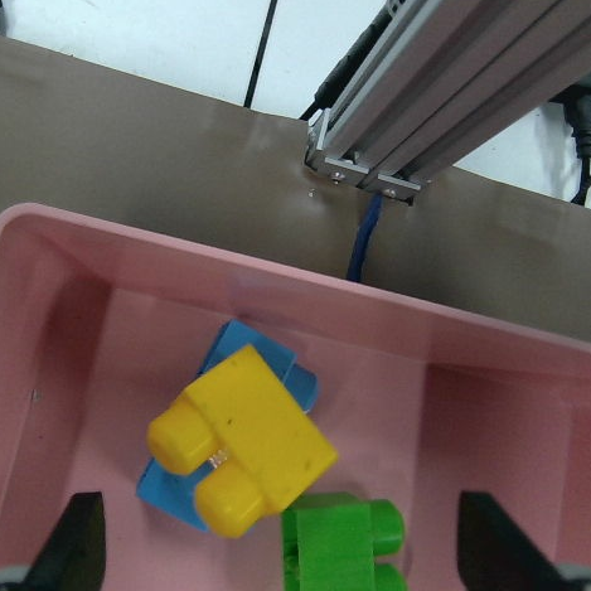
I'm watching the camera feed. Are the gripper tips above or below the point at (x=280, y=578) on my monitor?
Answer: above
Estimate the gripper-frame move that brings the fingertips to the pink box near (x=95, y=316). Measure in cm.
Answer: 9.1 centimetres left, 2.6 centimetres up and 15.6 centimetres forward
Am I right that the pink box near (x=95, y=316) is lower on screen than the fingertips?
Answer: no
